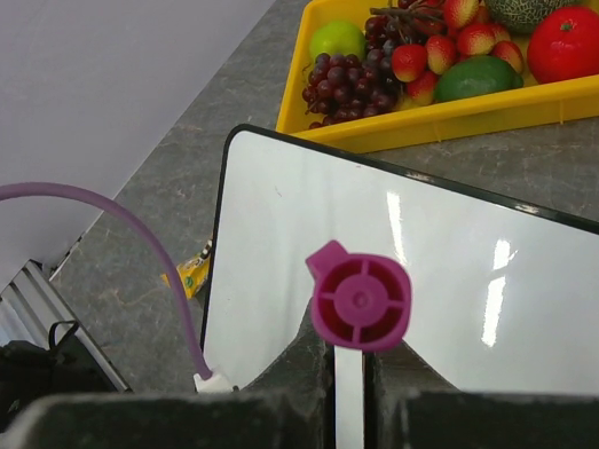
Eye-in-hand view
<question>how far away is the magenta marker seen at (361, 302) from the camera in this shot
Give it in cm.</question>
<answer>Its depth is about 8.1 cm.</answer>
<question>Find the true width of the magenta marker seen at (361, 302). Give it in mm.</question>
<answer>Roughly 18 mm.</answer>
